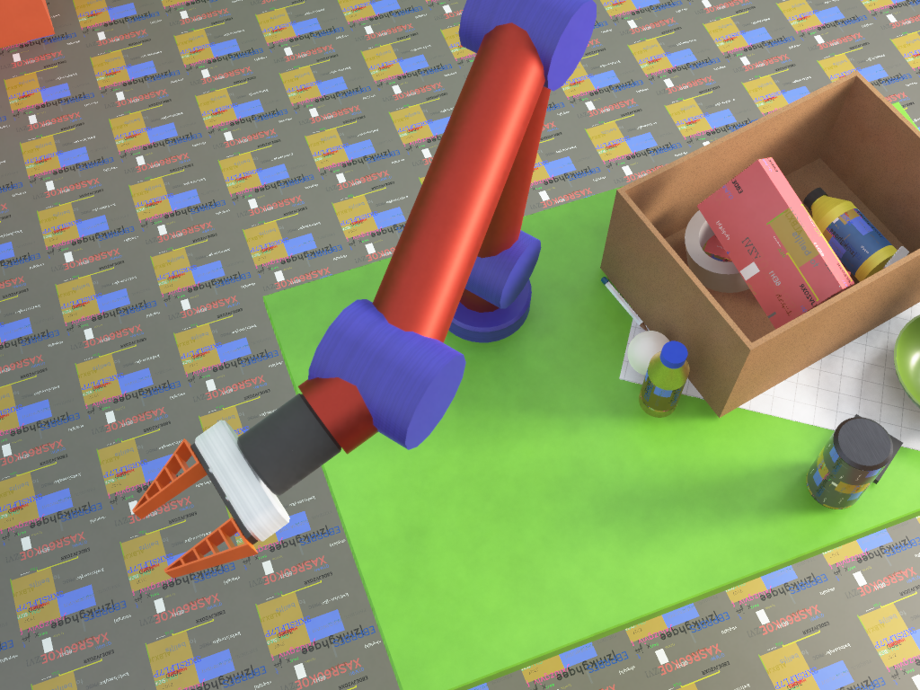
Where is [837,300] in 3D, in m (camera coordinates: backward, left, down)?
(-1.337, -0.432, -0.051)

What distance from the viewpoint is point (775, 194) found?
1370 millimetres

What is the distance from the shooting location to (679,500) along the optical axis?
139.5 centimetres

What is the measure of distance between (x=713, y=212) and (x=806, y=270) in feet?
0.441

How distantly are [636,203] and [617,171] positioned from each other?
1137 mm

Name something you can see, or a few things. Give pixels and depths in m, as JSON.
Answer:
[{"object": "bottle", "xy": [665, 380], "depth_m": 1.373}, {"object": "pencil", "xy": [623, 303], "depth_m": 1.524}]

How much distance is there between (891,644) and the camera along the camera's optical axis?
2.049 metres

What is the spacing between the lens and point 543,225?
159.3 cm

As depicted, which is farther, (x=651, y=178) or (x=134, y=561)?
(x=134, y=561)

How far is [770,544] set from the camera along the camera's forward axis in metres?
1.369

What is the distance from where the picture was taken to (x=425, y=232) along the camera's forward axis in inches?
41.12

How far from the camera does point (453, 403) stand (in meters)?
1.456

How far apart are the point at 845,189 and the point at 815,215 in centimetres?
10.2

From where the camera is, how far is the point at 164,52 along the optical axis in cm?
272.1

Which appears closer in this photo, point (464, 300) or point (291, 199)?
point (464, 300)

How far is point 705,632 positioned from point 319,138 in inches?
52.55

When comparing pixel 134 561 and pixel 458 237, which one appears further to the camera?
pixel 134 561

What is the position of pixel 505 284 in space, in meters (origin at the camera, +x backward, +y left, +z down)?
(-1.382, -0.054, -0.072)
